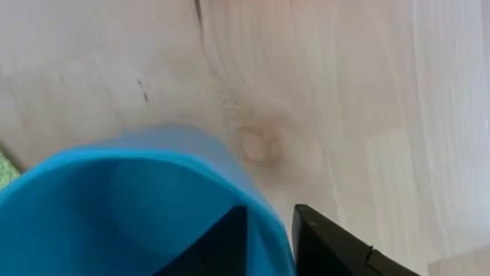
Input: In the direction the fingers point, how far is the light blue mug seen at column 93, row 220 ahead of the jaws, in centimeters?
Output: 2.8 cm
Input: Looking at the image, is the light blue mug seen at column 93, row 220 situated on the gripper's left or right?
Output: left
